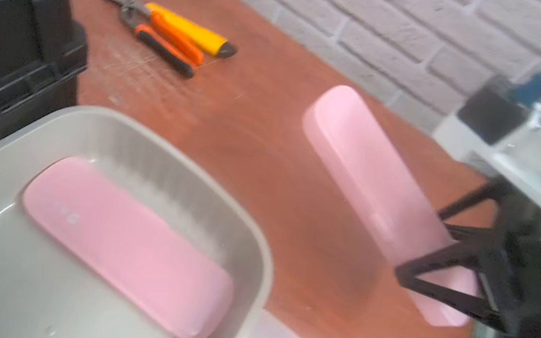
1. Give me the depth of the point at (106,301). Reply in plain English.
The depth is 11 in.
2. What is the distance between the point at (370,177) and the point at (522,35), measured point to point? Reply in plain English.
Close to 16 in.
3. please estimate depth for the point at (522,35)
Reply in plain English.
Close to 22 in.
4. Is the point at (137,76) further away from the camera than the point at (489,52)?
No
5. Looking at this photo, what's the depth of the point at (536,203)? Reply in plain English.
Roughly 10 in.
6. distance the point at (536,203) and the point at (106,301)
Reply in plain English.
About 13 in.
